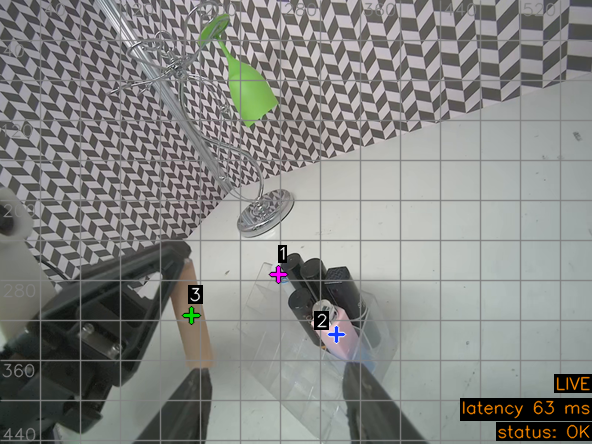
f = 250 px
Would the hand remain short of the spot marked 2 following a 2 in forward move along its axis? Yes
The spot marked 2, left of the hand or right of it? Right
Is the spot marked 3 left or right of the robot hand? Left
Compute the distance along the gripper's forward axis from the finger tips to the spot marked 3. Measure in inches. 2.7 in
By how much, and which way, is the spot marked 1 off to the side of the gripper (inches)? Right 0.5 in
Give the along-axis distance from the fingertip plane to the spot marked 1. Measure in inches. 5.3 in
